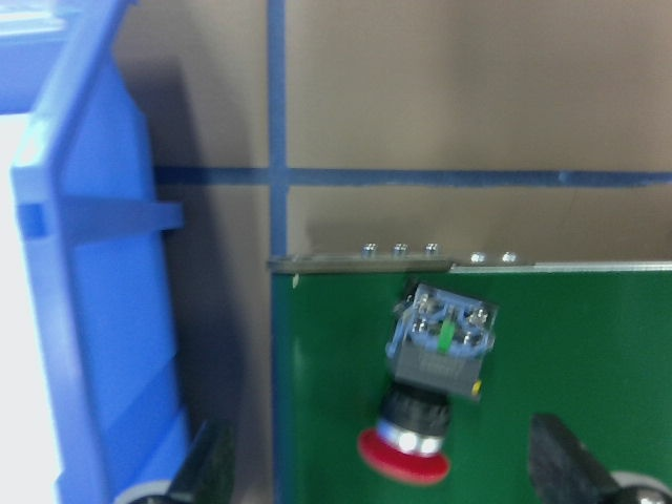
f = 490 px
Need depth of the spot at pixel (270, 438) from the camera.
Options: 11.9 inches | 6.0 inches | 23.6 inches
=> 11.9 inches
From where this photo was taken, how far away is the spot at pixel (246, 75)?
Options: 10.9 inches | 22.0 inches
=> 10.9 inches
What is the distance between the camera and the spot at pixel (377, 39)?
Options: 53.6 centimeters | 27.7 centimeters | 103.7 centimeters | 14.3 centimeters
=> 27.7 centimeters
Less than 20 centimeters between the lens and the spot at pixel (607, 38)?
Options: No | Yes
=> No
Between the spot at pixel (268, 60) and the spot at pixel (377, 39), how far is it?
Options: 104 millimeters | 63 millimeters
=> 63 millimeters
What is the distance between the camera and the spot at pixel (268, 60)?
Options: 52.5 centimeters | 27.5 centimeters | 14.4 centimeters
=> 27.5 centimeters
